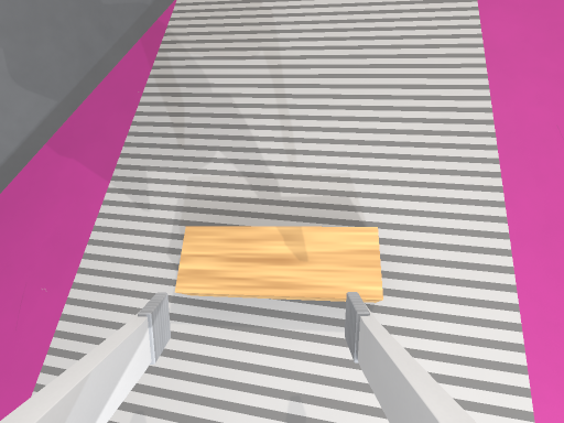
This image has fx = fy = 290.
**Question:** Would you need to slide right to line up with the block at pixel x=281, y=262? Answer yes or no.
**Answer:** Yes

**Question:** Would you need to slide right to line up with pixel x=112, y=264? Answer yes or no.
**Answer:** No

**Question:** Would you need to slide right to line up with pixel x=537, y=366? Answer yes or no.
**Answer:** Yes

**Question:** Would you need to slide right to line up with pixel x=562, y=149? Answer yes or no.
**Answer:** Yes

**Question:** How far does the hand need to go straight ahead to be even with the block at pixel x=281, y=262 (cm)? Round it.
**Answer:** 6 centimetres

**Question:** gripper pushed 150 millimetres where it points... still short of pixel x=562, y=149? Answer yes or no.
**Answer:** No

